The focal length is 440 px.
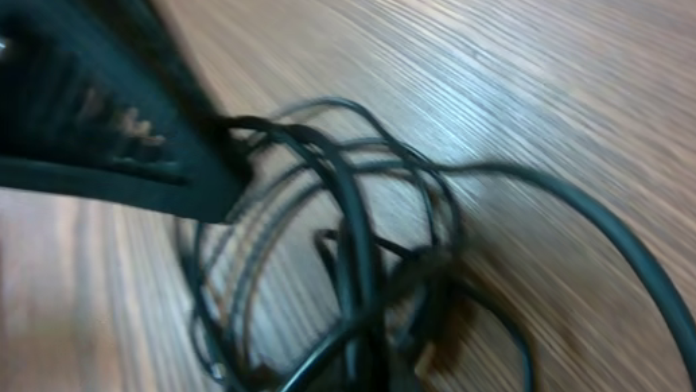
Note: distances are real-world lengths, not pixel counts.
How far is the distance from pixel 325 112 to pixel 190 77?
125 mm

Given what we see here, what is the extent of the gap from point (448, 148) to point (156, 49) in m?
0.122

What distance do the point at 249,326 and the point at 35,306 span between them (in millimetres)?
196

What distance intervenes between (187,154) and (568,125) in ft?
0.452

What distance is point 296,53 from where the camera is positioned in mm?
272

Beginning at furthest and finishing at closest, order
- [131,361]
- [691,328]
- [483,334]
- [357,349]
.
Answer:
[131,361] → [483,334] → [691,328] → [357,349]

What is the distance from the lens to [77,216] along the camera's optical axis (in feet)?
1.064

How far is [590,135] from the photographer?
16.0cm

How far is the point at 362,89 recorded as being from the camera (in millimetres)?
230

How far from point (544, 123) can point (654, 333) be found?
8.5cm

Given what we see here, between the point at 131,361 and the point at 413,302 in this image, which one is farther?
the point at 131,361

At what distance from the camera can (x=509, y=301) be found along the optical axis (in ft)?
0.491

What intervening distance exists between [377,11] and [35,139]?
0.195 meters

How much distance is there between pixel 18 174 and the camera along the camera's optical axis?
10.7cm

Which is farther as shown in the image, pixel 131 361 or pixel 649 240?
pixel 131 361

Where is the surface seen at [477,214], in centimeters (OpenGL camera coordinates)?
(5.1, -0.7, -16.9)

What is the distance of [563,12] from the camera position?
18.8 cm

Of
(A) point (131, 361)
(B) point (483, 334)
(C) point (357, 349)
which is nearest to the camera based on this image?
(C) point (357, 349)

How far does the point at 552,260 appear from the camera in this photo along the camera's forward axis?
0.485 feet

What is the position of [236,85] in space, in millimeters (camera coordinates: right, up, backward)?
(-73, 72, -291)

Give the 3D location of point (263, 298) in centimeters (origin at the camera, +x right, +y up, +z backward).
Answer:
(-3.9, -4.8, -20.5)

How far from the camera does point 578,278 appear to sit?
5.58 inches

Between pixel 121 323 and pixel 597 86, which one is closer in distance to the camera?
pixel 597 86
